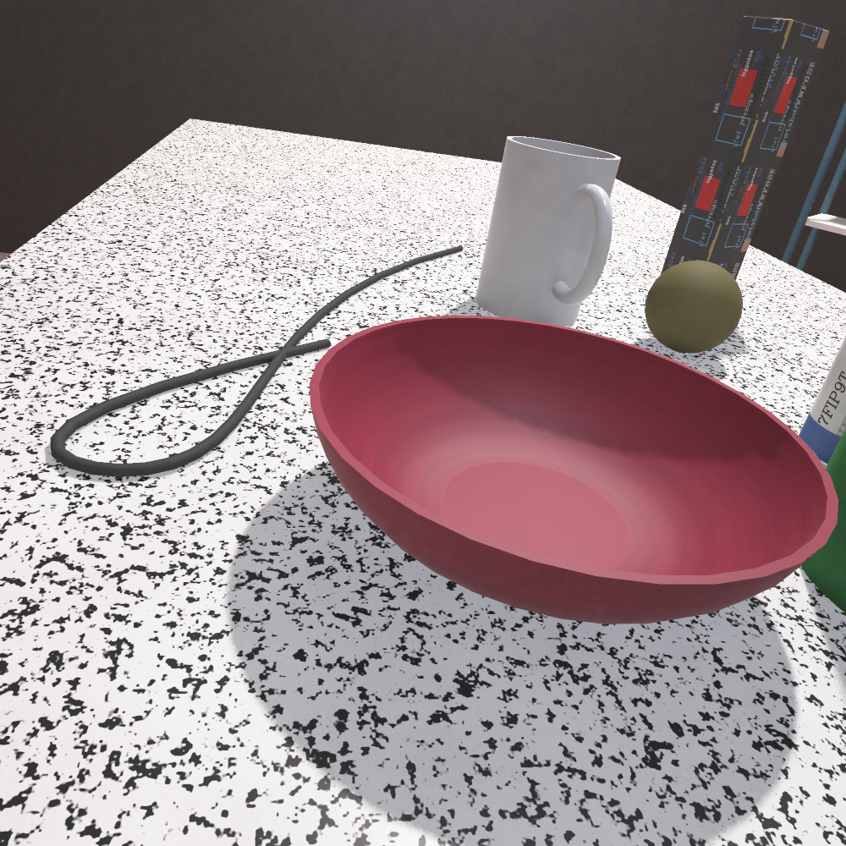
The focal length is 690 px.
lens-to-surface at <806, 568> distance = 24.8 centimetres
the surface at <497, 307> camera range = 44.5 centimetres
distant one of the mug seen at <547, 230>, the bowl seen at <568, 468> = the mug
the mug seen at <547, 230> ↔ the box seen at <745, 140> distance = 17.6 centimetres
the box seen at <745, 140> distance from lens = 47.2 centimetres
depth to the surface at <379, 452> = 25.0 centimetres
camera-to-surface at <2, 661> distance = 16.6 centimetres
